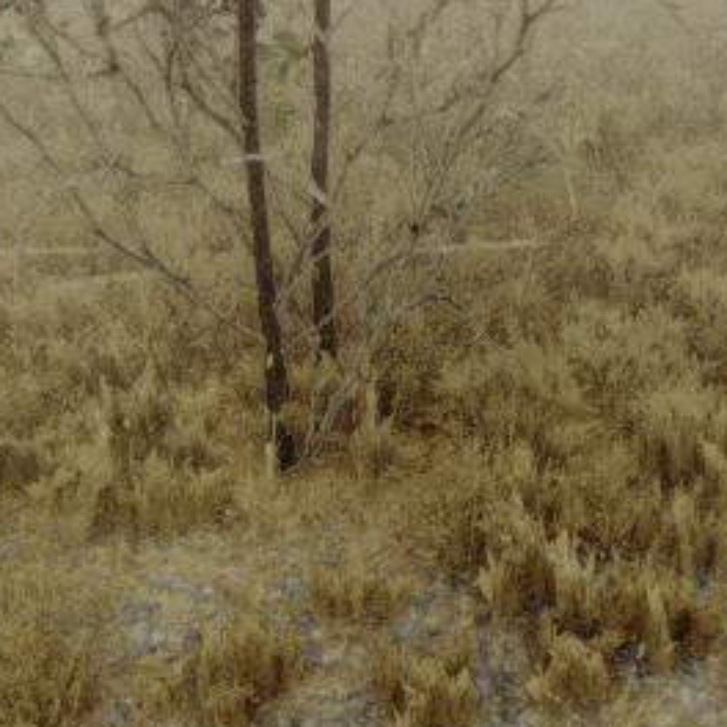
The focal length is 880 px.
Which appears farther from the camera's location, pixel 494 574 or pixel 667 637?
pixel 494 574

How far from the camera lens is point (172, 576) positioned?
3.61 m

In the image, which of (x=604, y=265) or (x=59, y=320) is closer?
(x=59, y=320)

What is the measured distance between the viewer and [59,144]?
6886 mm

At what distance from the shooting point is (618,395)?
15.3 ft

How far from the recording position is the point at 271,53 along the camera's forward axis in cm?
550

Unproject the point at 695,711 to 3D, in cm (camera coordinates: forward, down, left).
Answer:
(305, 112, -109)

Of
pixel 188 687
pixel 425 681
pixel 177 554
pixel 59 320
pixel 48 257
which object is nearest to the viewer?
pixel 425 681

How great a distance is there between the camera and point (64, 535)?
12.7 ft

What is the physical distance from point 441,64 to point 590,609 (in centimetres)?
678

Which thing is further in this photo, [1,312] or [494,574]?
[1,312]

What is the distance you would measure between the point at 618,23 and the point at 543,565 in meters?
9.36

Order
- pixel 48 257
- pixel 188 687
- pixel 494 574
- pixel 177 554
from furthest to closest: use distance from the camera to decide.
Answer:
pixel 48 257
pixel 177 554
pixel 494 574
pixel 188 687

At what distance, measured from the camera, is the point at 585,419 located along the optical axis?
4.73 meters

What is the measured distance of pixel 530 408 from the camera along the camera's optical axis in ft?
13.4

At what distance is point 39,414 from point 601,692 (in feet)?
9.26

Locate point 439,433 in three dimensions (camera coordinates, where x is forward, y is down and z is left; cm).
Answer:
(464, 33, -39)

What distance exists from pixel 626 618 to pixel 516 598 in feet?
1.30

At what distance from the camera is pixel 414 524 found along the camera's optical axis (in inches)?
154

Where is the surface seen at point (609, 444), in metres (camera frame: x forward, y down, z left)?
(4.55, 0.38, -1.25)

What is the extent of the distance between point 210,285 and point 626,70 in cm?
609

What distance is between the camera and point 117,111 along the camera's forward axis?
26.4 ft

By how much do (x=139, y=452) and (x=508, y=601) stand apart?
79.7 inches
